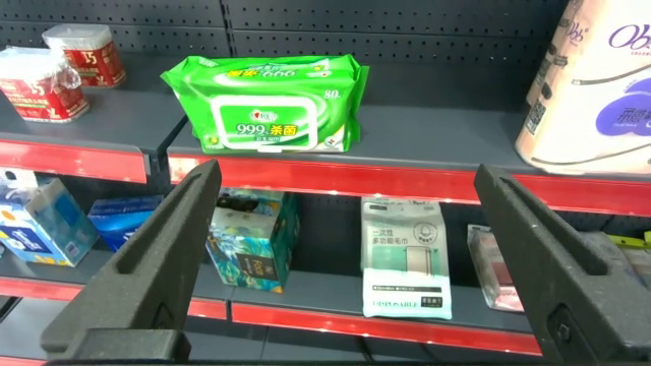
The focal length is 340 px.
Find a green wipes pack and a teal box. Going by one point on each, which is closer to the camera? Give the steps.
Green wipes pack: pixel (265, 105), depth ≈ 34.8 cm
Teal box: pixel (48, 233), depth ≈ 65.6 cm
Depths: 34.8 < 65.6
Closer: green wipes pack
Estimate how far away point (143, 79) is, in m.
0.548
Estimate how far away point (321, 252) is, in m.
0.775
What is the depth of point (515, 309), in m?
0.665
